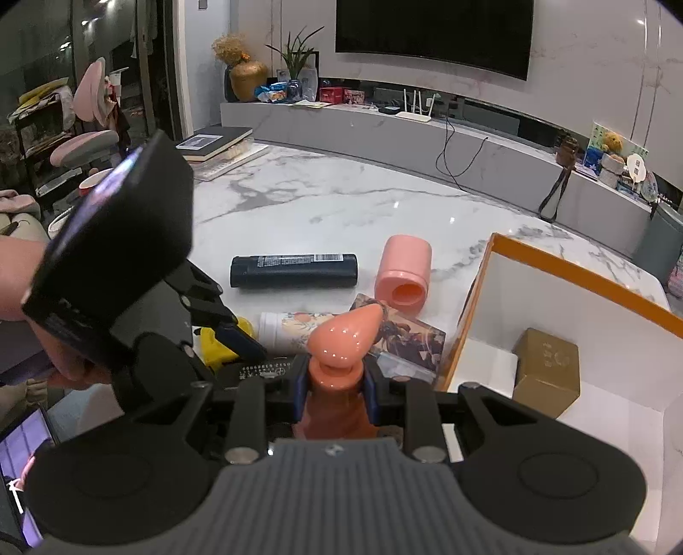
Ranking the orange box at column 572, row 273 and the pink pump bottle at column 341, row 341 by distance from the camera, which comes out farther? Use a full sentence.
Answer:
Between the pink pump bottle at column 341, row 341 and the orange box at column 572, row 273, the one that lies farther from the camera is the orange box.
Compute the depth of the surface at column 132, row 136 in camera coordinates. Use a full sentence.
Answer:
The surface at column 132, row 136 sits 203.4 centimetres from the camera.
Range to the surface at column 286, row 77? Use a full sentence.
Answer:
The surface at column 286, row 77 is at a depth of 200.2 centimetres.
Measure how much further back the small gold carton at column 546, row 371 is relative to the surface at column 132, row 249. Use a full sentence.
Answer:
The depth offset of the small gold carton at column 546, row 371 relative to the surface at column 132, row 249 is 12.7 centimetres.
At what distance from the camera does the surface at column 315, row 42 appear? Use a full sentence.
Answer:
The surface at column 315, row 42 appears at a camera distance of 177.7 centimetres.
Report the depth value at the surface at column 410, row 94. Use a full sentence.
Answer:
The camera sees the surface at column 410, row 94 at a depth of 168.6 centimetres.
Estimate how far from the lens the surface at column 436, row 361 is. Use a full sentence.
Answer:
The range from the camera to the surface at column 436, row 361 is 25.0 centimetres.
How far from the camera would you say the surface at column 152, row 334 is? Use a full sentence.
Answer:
The photo places the surface at column 152, row 334 at a depth of 12.7 centimetres.
